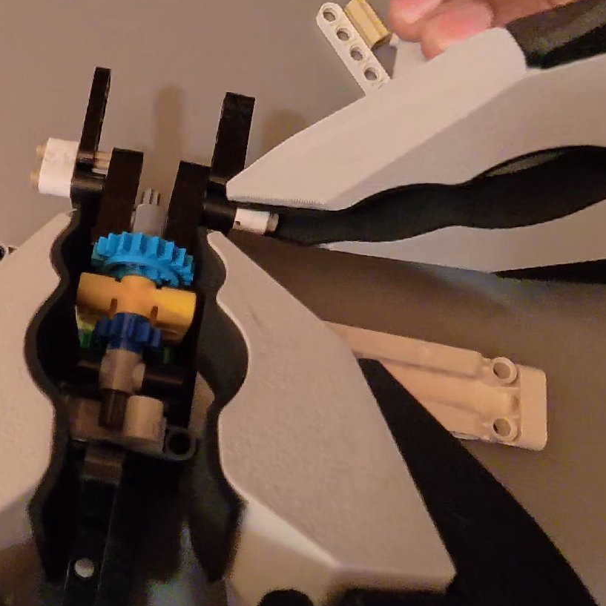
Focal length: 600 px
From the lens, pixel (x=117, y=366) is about 11.8 centimeters away.
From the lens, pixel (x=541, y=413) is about 19.7 centimeters away.
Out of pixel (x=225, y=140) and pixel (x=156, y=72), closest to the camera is pixel (x=225, y=140).
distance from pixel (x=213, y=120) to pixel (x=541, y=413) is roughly 12.9 centimeters
